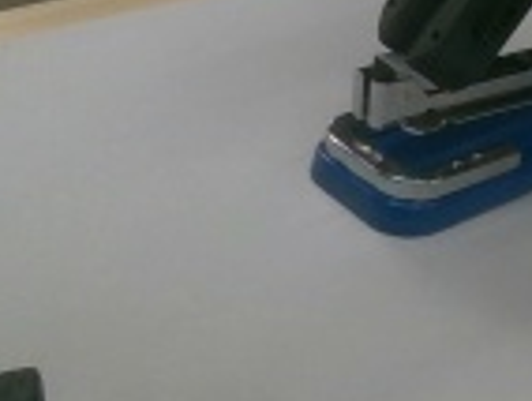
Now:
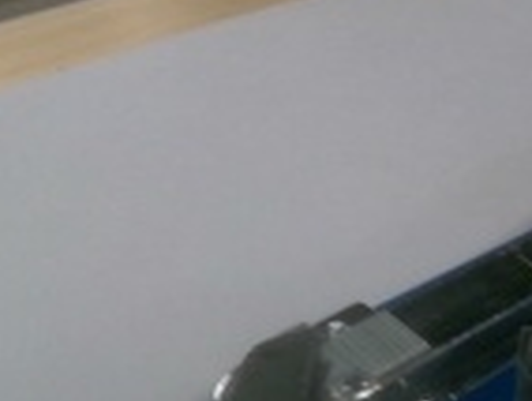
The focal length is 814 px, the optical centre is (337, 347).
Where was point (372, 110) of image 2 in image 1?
hidden
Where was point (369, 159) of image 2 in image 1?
hidden
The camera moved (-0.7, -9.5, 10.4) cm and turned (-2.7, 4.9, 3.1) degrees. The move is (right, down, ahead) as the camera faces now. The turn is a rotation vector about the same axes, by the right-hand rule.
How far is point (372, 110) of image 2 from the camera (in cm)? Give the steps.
Same point in image 1: hidden, so can't triangulate
Estimated depth ≈ 27.3 cm
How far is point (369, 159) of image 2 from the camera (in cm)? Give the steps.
Same point in image 1: hidden, so can't triangulate
Estimated depth ≈ 25.1 cm
